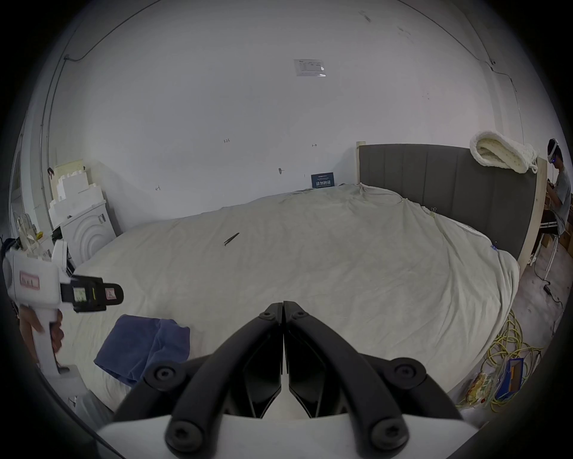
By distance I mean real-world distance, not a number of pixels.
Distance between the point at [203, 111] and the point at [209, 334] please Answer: ~1.294 meters.
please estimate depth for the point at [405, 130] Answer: ~1.101 meters.
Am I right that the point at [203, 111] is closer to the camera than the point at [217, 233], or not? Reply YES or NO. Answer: NO.
